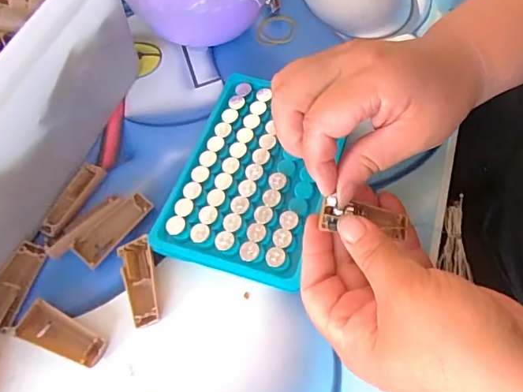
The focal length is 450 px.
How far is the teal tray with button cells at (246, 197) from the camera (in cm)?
29.4
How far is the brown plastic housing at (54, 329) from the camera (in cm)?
25.1
